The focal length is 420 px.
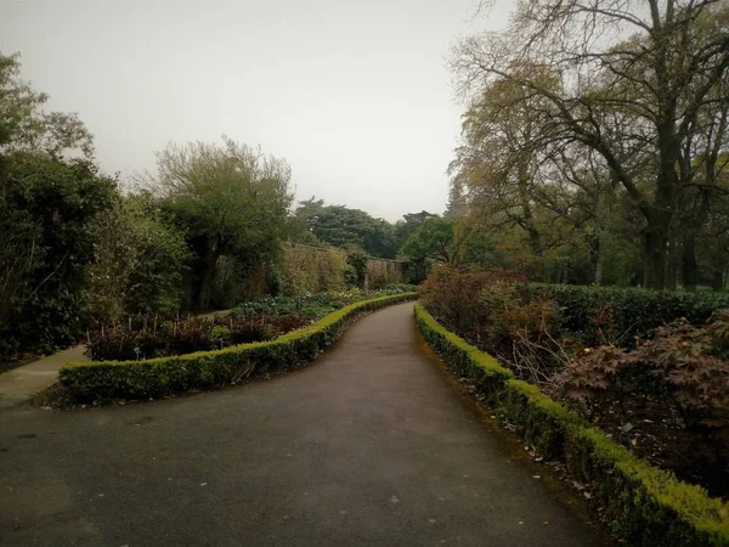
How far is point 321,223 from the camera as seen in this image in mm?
48219

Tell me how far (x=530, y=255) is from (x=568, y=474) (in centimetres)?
1904

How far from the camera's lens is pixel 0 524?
117 inches

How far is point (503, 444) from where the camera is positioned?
4.61 metres

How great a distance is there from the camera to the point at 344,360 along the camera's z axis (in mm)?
9117

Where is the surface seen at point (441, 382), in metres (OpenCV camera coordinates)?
(1.34, 1.89, 7.38)

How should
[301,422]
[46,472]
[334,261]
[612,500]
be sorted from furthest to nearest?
[334,261] > [301,422] > [46,472] > [612,500]

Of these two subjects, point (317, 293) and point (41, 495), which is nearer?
point (41, 495)

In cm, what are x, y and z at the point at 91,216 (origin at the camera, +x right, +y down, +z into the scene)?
(-594, -123, 925)

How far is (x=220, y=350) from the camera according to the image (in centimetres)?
695

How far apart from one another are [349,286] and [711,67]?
60.5ft

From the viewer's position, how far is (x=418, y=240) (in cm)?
3356

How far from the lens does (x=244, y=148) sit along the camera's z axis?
55.1 feet

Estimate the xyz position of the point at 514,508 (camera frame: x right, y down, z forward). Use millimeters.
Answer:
(1160, 1818, 3283)

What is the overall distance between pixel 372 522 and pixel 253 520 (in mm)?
856

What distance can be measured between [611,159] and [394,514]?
40.3 ft

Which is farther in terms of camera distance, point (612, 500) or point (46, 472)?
point (46, 472)

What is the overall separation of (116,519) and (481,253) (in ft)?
87.3

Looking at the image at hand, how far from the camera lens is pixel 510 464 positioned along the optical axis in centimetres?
409

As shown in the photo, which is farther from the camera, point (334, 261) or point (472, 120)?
point (334, 261)

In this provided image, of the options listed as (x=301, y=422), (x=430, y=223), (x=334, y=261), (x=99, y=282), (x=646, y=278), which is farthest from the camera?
(x=430, y=223)

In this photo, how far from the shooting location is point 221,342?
24.7ft

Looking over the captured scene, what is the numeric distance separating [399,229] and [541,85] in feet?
143
